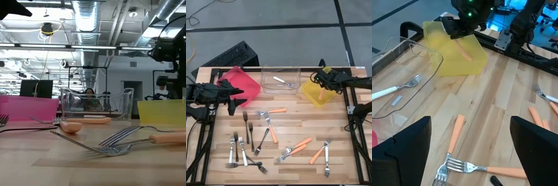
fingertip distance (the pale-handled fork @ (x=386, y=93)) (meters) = 0.405
